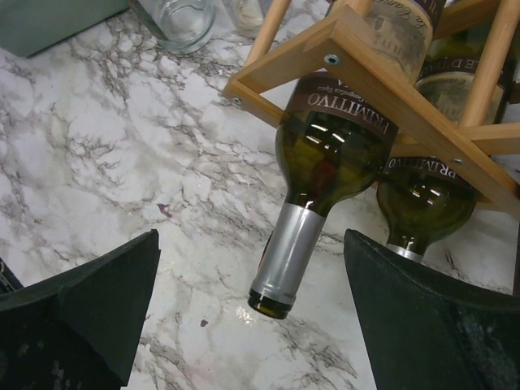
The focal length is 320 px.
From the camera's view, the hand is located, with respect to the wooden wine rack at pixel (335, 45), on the left.
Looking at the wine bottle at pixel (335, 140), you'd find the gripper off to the left in this shot.
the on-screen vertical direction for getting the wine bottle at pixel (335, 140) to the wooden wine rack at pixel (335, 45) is up
